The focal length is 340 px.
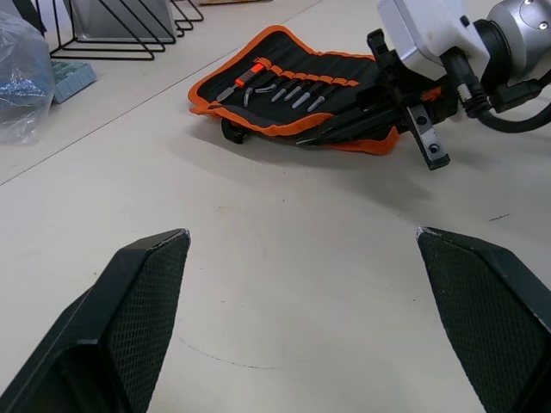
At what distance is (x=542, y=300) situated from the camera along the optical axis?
60mm

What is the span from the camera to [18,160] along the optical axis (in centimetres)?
30.5

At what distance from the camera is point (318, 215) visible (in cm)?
22.2

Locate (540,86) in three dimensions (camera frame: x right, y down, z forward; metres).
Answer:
(0.163, -0.074, 0.205)

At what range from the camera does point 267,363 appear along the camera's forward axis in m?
0.156

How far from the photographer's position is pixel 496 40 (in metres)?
0.200

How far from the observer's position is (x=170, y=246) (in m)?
0.085

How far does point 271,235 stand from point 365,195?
0.071 meters

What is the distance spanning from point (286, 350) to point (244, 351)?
20mm

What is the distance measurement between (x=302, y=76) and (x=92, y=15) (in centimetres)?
33.2

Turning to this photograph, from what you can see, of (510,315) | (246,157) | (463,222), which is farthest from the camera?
(246,157)

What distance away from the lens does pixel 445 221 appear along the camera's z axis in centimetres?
20.7

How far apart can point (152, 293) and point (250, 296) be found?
0.373 feet

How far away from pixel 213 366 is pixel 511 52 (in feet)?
0.793

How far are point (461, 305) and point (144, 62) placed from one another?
469mm

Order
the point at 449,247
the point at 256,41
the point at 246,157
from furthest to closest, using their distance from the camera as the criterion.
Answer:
1. the point at 256,41
2. the point at 246,157
3. the point at 449,247

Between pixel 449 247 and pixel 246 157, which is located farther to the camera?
pixel 246 157

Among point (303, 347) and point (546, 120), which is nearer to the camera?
point (303, 347)

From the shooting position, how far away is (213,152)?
0.278 meters

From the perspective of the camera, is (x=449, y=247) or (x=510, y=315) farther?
(x=449, y=247)

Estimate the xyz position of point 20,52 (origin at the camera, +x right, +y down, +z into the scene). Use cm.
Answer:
(-27.6, -16.6, 35.9)

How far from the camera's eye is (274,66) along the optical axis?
1.202 feet

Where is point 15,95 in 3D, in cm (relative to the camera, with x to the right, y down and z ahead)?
(-25.3, -10.7, 32.4)
